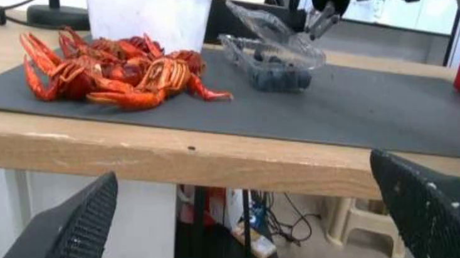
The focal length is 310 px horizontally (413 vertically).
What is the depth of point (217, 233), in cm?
134.5
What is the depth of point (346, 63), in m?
0.708
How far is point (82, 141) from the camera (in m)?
0.227
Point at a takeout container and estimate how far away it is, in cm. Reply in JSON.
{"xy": [128, 5], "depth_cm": 44.0}
